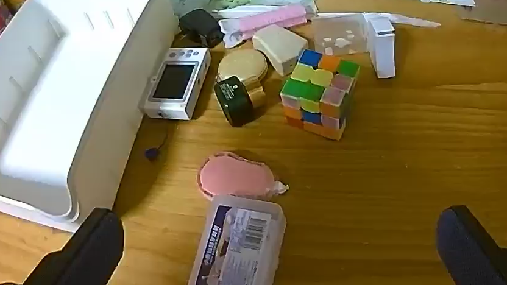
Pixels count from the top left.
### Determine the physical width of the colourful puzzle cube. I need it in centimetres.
6.0

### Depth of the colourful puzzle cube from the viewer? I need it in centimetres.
32.1

